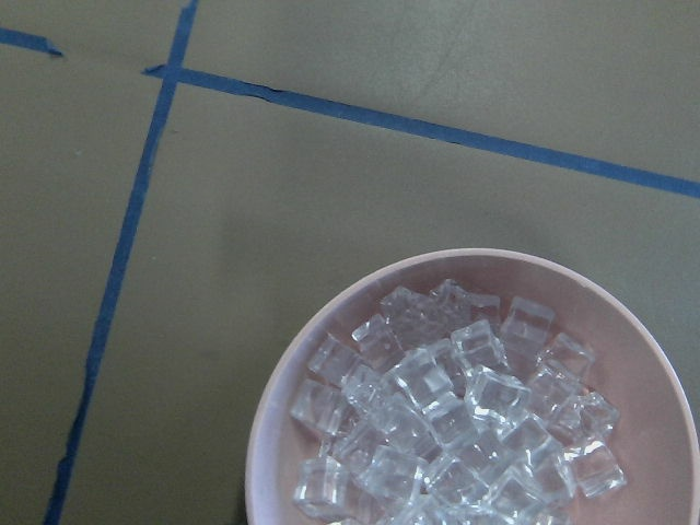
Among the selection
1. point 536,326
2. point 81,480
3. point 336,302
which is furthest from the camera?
point 81,480

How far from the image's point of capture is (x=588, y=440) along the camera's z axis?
0.881 feet

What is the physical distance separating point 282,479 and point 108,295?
0.16 meters

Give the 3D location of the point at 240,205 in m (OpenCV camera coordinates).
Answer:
(-0.072, -0.036, 0.329)

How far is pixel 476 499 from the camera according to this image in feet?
0.85

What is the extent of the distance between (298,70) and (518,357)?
22.7 cm

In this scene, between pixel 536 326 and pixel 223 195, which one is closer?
pixel 536 326

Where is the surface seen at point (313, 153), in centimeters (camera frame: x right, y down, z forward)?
(-2.5, -7.0, 33.2)

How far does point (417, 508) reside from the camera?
0.855 ft

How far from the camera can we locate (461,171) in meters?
0.33

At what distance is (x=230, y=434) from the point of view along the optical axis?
320mm

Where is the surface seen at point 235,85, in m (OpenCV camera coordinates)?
(-0.076, -0.116, 0.334)

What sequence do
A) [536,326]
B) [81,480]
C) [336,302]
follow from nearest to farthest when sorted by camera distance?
[336,302], [536,326], [81,480]

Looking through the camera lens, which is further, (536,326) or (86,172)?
(86,172)

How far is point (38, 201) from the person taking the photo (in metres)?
0.33

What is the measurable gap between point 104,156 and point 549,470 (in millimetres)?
326

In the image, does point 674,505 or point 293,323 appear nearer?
point 674,505

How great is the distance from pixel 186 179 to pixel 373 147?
12.4 centimetres

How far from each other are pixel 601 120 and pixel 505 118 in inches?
2.50

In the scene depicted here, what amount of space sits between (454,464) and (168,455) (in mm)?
179

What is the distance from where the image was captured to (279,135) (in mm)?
332

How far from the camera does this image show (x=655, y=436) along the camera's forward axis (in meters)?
0.25

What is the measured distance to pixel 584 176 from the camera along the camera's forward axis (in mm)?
333
